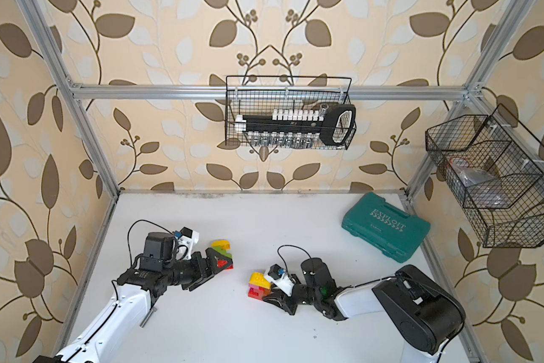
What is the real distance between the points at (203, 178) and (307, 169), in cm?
40.2
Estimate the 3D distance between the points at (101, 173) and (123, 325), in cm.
81.9
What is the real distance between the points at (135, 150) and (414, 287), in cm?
97.2
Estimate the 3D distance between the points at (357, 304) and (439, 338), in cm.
17.9
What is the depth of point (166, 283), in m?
0.653
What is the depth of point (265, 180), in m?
1.225
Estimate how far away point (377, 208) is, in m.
1.105
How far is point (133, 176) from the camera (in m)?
1.213
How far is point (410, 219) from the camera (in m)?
1.082
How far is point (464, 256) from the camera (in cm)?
98.3
